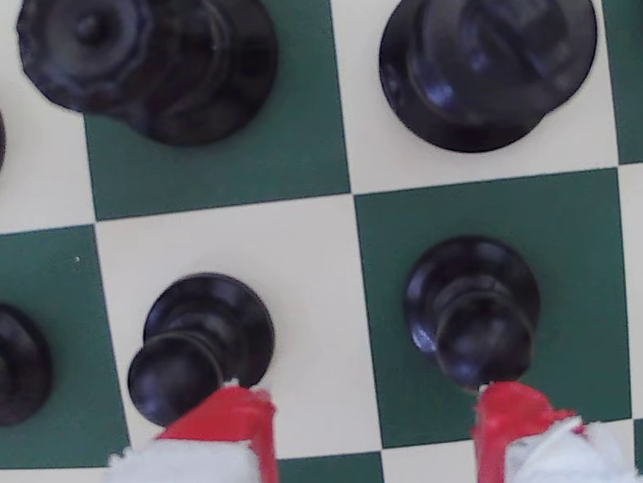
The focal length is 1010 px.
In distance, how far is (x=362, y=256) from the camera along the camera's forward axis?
142mm

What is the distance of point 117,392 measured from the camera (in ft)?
0.48

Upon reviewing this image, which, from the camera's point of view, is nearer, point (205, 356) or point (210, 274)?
point (205, 356)

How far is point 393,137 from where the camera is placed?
0.456 feet

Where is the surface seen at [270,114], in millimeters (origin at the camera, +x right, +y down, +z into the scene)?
(-7, -18, 140)

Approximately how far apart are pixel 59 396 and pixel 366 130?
0.06 m

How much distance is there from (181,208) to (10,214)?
0.03 metres

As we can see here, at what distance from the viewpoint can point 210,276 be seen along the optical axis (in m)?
0.14

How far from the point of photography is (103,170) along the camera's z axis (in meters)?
0.14

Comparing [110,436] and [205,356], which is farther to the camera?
[110,436]

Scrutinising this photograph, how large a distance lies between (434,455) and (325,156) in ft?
0.15

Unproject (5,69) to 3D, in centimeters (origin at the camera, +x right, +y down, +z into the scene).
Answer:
(-4.7, -2.5, 14.2)

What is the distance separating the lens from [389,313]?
142mm

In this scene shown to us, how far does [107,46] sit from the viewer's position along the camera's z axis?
0.09 m

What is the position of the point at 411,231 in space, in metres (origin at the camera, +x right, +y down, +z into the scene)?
(0.012, -0.001, 0.141)

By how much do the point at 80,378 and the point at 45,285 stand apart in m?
0.01

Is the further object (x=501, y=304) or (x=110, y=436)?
(x=110, y=436)

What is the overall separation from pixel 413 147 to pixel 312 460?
0.05 m

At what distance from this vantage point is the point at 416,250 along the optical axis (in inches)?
5.55

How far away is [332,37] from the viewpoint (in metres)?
0.14
